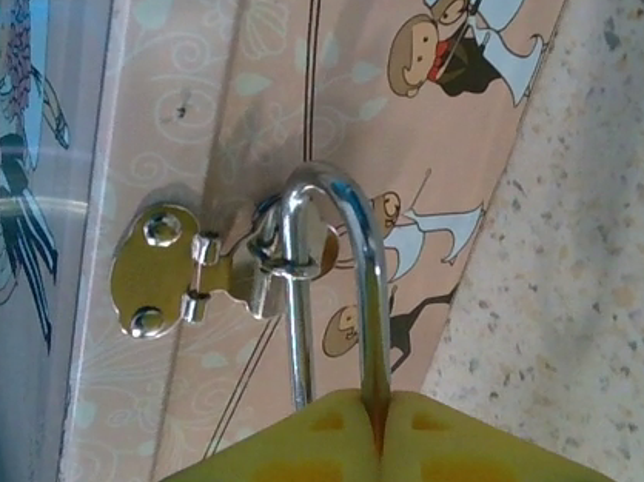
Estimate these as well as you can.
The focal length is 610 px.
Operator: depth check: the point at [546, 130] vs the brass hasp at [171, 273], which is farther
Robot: the point at [546, 130]
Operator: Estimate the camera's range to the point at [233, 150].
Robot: 3.6 inches
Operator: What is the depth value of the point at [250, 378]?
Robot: 4.7 inches
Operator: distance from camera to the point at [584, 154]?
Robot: 4.5 inches
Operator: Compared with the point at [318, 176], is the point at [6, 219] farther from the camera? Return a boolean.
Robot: true
